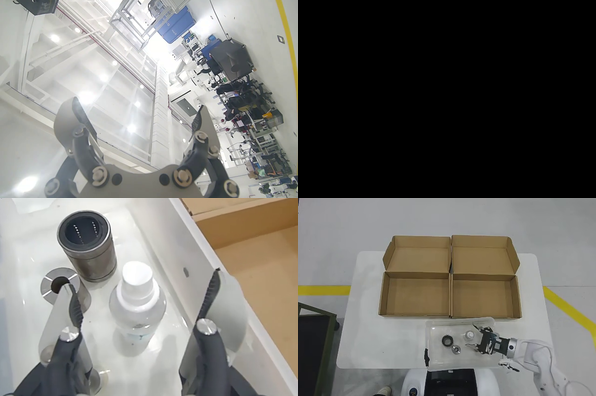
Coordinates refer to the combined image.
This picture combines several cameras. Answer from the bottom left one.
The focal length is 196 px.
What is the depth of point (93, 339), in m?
0.22
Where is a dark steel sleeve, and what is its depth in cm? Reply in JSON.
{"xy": [86, 246], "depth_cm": 17.8}
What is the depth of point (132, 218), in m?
0.28
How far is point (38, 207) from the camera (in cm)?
23.7
